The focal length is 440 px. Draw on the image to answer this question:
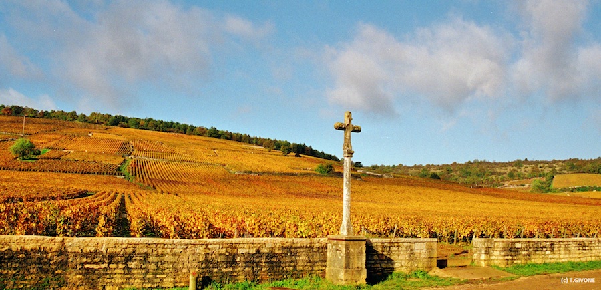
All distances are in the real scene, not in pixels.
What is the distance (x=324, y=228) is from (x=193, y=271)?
38.4ft

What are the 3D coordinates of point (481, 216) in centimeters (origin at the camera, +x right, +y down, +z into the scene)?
(1592, 633, 3881)

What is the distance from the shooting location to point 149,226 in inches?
745

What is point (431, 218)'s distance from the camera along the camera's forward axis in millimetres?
32406

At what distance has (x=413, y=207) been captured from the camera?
2045 inches

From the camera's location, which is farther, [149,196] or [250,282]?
[149,196]

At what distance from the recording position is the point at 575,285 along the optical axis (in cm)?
1173

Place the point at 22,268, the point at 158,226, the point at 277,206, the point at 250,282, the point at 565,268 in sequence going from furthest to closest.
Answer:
the point at 277,206
the point at 158,226
the point at 565,268
the point at 250,282
the point at 22,268

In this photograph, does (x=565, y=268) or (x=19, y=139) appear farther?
(x=19, y=139)

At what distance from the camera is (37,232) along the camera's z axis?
1295 centimetres

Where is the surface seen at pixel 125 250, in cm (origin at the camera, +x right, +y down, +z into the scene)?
(-365, 221, 921)

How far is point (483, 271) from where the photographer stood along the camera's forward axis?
13602 millimetres

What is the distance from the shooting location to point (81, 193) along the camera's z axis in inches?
1630

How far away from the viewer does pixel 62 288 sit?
28.7 ft

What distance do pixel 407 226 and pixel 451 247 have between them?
10.5 ft

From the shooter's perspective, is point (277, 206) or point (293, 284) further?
point (277, 206)

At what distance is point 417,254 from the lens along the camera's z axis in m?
12.6

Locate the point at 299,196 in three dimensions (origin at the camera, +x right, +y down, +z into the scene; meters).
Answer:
(-0.14, 6.98, 60.12)

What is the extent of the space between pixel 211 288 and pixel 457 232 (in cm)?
2135

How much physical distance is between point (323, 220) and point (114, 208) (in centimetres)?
1251

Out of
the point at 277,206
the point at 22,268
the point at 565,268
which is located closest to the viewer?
the point at 22,268

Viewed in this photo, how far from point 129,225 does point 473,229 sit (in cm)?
2010

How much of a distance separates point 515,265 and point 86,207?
19.7 m
